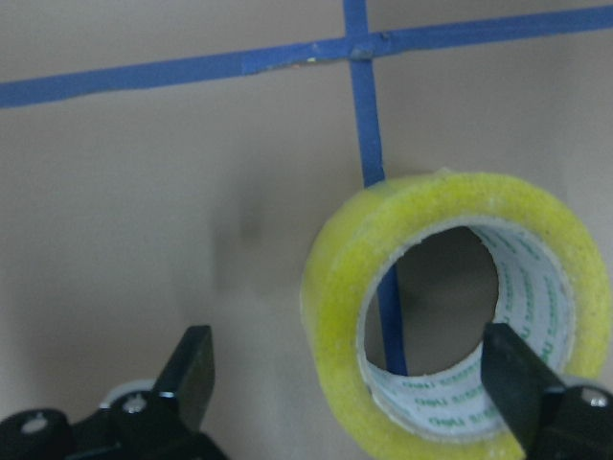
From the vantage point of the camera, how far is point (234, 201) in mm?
191

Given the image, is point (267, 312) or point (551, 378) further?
point (267, 312)

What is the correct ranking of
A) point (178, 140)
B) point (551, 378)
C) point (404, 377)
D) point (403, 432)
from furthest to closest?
point (404, 377), point (178, 140), point (403, 432), point (551, 378)

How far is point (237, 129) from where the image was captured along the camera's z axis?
0.615ft

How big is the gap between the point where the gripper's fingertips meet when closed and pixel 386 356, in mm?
57

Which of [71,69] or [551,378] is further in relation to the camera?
[71,69]

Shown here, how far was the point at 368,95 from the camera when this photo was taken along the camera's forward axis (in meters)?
0.19

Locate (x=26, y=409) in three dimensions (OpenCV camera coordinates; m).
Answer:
(-0.124, 0.078, 0.192)

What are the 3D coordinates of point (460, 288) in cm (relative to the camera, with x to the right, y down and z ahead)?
(6.8, 2.8, 20.8)

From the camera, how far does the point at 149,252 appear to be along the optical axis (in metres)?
0.19

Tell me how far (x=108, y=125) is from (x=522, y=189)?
0.16m

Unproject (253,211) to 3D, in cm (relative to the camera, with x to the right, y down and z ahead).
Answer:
(-2.6, -0.7, 19.2)

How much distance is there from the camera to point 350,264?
15.0 centimetres

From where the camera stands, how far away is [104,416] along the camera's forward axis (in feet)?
0.32

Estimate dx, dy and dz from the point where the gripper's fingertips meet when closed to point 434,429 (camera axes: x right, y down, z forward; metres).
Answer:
(0.032, 0.035, 0.004)

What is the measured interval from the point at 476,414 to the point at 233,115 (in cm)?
15.4

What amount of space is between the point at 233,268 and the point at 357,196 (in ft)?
0.20

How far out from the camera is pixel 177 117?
0.18 metres

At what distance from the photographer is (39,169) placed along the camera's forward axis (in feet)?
0.59

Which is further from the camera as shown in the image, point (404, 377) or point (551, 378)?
point (404, 377)

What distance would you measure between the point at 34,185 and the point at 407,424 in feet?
0.56

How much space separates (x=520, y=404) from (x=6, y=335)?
0.642 feet

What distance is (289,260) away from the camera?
197 millimetres

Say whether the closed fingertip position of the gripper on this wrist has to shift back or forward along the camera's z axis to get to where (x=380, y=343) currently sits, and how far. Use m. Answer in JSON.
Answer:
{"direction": "forward", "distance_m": 0.047}

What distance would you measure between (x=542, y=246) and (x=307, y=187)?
0.09 m

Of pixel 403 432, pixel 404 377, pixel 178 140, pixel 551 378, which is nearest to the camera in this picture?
pixel 551 378

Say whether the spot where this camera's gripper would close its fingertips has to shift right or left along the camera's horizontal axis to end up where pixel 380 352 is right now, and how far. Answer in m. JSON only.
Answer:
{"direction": "right", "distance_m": 0.019}
